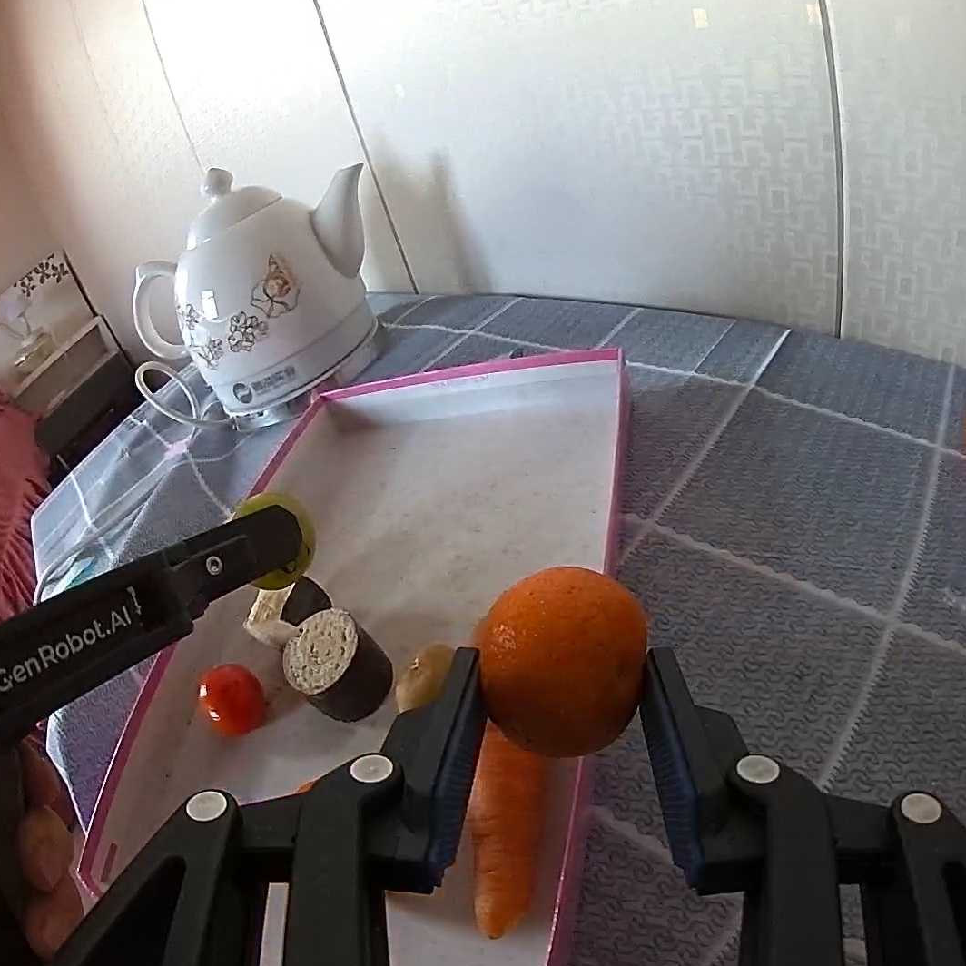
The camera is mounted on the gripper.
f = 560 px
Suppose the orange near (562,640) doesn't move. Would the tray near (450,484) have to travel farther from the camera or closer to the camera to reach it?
closer
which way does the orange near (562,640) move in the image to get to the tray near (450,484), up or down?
up
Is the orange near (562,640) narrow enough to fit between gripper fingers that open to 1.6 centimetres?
nope
